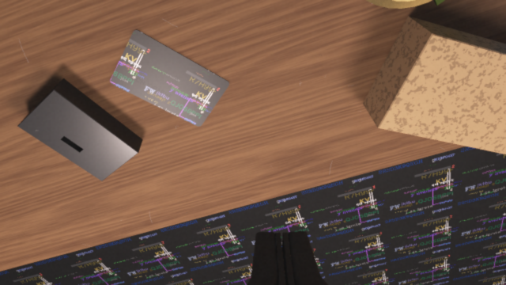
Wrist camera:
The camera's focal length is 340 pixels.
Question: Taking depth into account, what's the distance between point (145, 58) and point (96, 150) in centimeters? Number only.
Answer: 9.5

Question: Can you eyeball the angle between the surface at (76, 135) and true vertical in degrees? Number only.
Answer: 90

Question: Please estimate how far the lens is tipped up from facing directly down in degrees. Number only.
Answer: 37

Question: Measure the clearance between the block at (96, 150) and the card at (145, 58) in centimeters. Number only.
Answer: 2.6

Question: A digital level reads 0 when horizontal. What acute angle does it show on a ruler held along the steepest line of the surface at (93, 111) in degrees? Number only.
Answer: 90

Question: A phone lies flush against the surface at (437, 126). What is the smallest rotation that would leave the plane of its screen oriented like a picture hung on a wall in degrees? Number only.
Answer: 90

